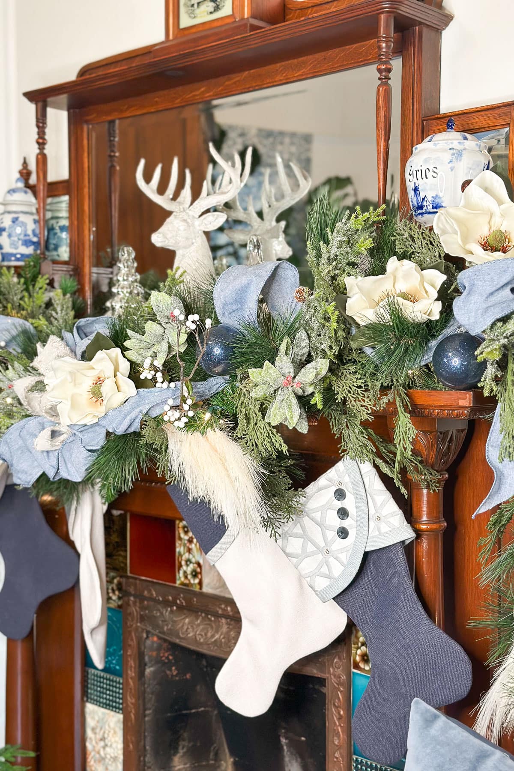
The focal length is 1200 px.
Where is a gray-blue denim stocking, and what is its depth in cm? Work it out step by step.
Location: (398, 655)
Edges: (388, 547), (404, 753)
Apparent size = sqrt((404 - 388)**2 + (753 - 547)**2) = 207 px
Actual size ~ 33.0 cm
Depth = focal length * actual size / apparent size = 1200 * 33.0 / 207 = 191.3 cm
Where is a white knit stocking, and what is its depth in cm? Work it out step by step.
Location: (270, 622)
Edges: (260, 713), (276, 543)
Apparent size = sqrt((276 - 260)**2 + (713 - 543)**2) = 171 px
Actual size ~ 29.1 cm
Depth = focal length * actual size / apparent size = 1200 * 29.1 / 171 = 204.2 cm
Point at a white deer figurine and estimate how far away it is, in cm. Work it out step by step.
Location: (192, 213)
Edges: (176, 266), (211, 142)
Apparent size = sqrt((211 - 176)**2 + (266 - 142)**2) = 129 px
Actual size ~ 23.4 cm
Depth = focal length * actual size / apparent size = 1200 * 23.4 / 129 = 217.7 cm
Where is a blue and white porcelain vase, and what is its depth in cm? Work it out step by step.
Location: (442, 170)
Edges: (412, 213), (471, 134)
Apparent size = sqrt((471 - 412)**2 + (213 - 134)**2) = 99 px
Actual size ~ 15.1 cm
Depth = focal length * actual size / apparent size = 1200 * 15.1 / 99 = 183.0 cm
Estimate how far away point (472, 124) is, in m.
1.951
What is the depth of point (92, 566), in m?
2.379
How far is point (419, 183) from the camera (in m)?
1.863
